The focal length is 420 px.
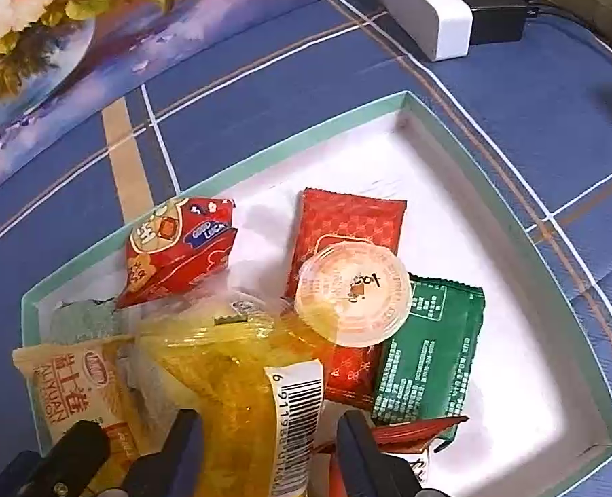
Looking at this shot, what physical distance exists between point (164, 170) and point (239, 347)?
195 millimetres

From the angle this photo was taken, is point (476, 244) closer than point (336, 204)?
Yes

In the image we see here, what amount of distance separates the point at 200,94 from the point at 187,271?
0.623 feet

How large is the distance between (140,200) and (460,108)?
23.7 centimetres

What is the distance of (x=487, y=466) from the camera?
0.566 feet

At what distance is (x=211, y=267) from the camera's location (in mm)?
204

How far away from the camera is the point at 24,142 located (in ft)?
1.092

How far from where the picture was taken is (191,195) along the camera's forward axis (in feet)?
0.784

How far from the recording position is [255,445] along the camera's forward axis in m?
0.130

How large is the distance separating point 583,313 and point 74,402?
264 millimetres

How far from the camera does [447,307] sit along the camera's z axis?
0.186 m

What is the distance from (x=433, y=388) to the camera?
17.0 cm

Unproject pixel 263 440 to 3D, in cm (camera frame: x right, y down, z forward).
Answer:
(-1.4, 6.5, 13.1)

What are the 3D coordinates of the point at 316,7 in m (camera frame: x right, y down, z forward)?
(0.015, -0.230, 0.349)

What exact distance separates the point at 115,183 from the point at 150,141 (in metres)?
0.044

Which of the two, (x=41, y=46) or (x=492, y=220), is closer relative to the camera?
(x=492, y=220)

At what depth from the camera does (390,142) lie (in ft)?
0.858

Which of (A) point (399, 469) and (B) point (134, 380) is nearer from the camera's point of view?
(A) point (399, 469)

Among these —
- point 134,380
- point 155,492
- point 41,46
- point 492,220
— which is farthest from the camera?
point 41,46

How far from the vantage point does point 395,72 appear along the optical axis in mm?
292

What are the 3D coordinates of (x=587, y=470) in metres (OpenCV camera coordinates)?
(0.136, 0.095, 0.142)

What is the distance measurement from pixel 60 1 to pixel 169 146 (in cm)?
17.0

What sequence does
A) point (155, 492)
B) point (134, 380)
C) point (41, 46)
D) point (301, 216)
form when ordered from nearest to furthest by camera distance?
1. point (155, 492)
2. point (134, 380)
3. point (301, 216)
4. point (41, 46)
